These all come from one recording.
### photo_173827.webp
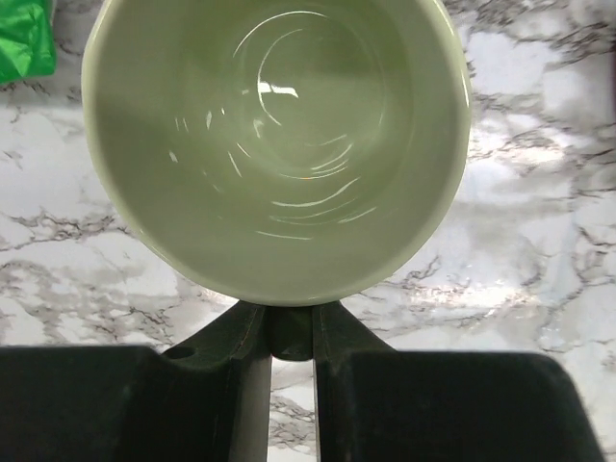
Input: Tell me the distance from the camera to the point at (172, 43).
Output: The camera is 0.105 m from the point at (172, 43).
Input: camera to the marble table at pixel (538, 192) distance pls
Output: Depth: 0.276 m.
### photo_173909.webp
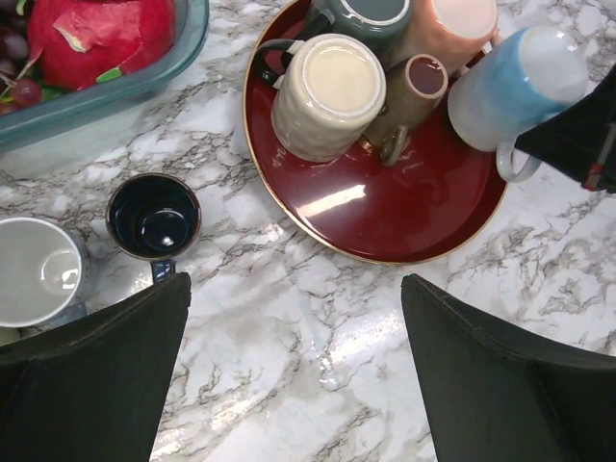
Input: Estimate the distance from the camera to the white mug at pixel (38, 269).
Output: Approximately 0.310 m.
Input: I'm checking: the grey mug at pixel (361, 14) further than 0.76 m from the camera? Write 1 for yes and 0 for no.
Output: 0
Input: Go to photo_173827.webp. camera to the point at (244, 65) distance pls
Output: 0.151 m or so.
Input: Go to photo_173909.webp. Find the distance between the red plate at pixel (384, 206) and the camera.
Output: It's 0.395 m away.
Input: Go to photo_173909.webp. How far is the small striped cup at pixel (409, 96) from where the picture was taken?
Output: 0.325 m from the camera.
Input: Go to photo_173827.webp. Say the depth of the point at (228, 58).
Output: 0.145 m from the camera.
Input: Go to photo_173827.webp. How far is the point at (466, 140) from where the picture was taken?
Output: Around 0.082 m.
